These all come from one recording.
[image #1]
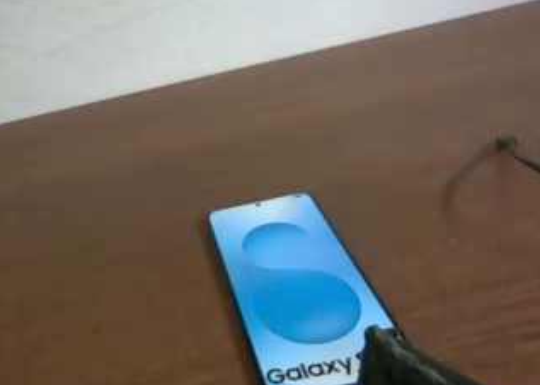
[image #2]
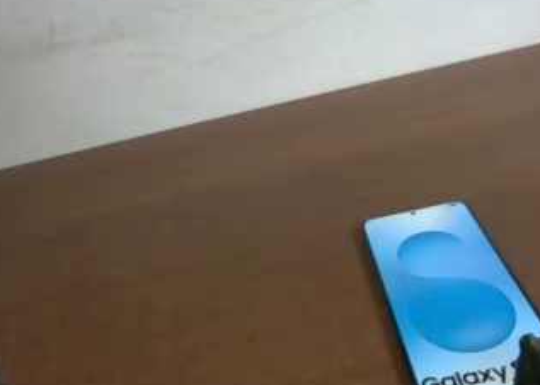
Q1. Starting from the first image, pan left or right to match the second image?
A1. Left.

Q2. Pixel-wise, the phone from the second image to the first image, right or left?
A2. Left.

